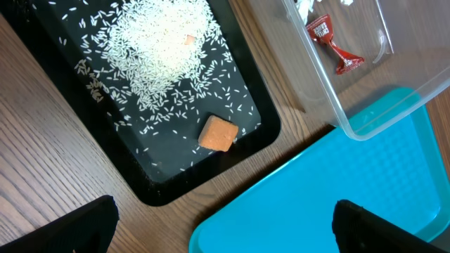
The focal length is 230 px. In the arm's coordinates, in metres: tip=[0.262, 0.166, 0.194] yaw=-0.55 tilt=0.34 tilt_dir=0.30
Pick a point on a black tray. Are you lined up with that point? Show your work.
Black tray: at (162, 176)
Going straight down, the gripper lands at: (188, 122)
Gap right in the image ≈ -0.036 m
Gap up in the image ≈ -0.070 m
Image right, in the arm's axes = (cos(yaw), sin(yaw)) = (cos(-0.55), sin(-0.55)) = (0.853, -0.523)
Image up, in the arm's axes = (-sin(yaw), cos(yaw)) = (0.523, 0.853)
Move = gap right × image right + gap up × image up = -0.036 × (0.853, -0.523) + (-0.070) × (0.523, 0.853) = (-0.067, -0.041) m
Goal = tip + move = (0.262, 0.166) + (-0.067, -0.041) = (0.195, 0.125) m
Length of the move = √((-0.067)² + (-0.041)²) = 0.079 m
Lined up (within 0.02 m)? 0.079 ≥ 0.02, so no
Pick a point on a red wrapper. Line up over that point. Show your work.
Red wrapper: at (319, 28)
Going straight down, the gripper lands at: (188, 122)
Gap right in the image ≈ 0.158 m
Gap up in the image ≈ 0.116 m
Image right, in the arm's axes = (cos(yaw), sin(yaw)) = (cos(-0.55), sin(-0.55)) = (0.853, -0.523)
Image up, in the arm's axes = (-sin(yaw), cos(yaw)) = (0.523, 0.853)
Move = gap right × image right + gap up × image up = 0.158 × (0.853, -0.523) + 0.116 × (0.523, 0.853) = (0.195, 0.016) m
Goal = tip + move = (0.262, 0.166) + (0.195, 0.016) = (0.457, 0.182) m
Length of the move = √(0.195² + 0.016²) = 0.196 m
Lined up already (within 0.02 m)? 0.196 ≥ 0.02, so no
